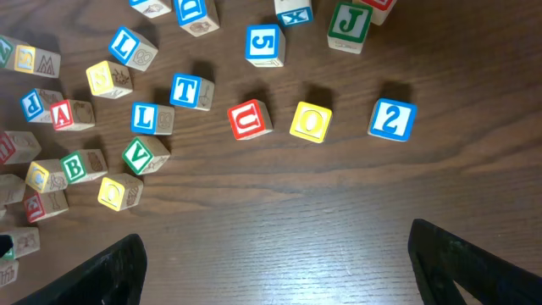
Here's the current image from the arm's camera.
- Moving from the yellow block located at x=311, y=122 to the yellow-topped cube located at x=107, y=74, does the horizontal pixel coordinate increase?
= no
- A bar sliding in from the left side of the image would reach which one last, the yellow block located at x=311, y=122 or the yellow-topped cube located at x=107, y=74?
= the yellow block
